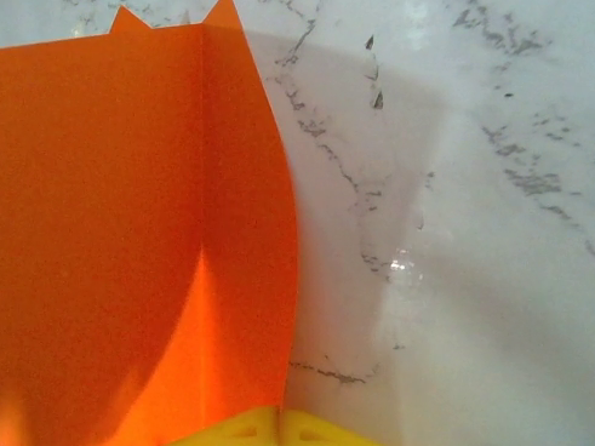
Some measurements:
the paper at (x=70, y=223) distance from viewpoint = 3 inches
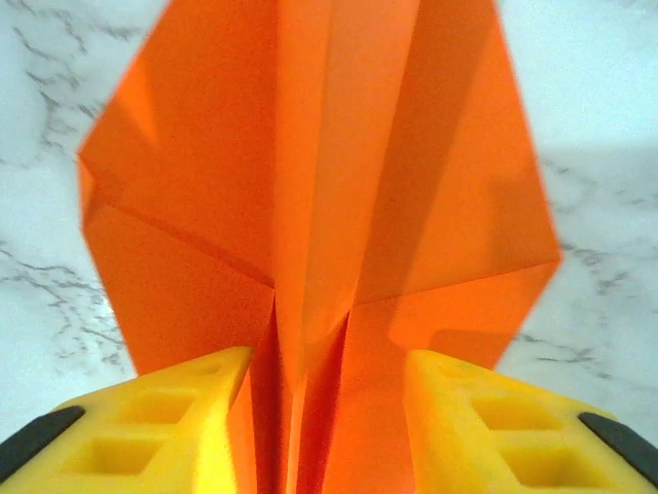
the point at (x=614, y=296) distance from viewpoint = 4 inches
